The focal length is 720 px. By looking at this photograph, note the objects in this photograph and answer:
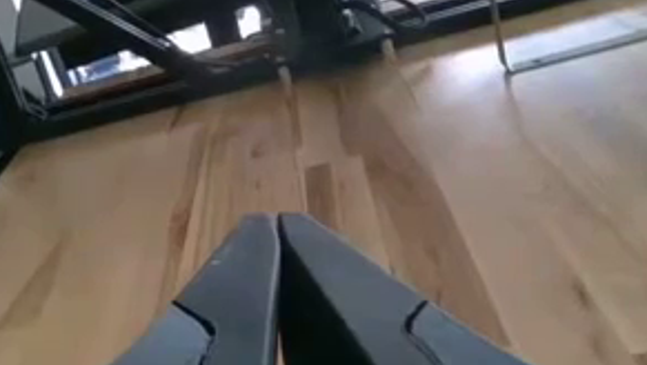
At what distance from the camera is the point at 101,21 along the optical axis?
71.0cm

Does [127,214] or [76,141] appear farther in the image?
[76,141]

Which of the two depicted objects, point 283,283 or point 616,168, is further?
point 616,168

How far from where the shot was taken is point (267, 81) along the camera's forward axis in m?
0.749

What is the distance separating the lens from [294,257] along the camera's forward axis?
8.9cm

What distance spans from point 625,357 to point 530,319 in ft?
0.145

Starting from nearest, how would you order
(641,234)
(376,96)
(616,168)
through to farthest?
(641,234) < (616,168) < (376,96)

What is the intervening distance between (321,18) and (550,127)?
296 mm

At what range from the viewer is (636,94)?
0.536 metres

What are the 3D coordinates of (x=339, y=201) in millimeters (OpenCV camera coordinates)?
(8, 11, 496)

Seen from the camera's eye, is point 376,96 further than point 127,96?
No

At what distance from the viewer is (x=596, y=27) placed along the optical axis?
0.664 metres

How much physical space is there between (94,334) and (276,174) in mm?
192

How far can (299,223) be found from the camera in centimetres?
10.2

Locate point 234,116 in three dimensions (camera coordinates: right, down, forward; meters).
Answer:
(-0.086, -0.063, 0.683)

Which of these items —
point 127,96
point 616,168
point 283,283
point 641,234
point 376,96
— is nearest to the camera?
point 283,283

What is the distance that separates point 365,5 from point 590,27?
0.210 metres

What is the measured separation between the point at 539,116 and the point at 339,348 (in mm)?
493

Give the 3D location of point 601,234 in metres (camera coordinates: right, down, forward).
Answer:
(0.142, 0.026, 0.405)

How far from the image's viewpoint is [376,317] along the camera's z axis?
74 mm

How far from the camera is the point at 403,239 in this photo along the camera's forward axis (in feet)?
1.441

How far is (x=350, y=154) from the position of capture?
554 mm

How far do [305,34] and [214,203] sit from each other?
10.85 inches
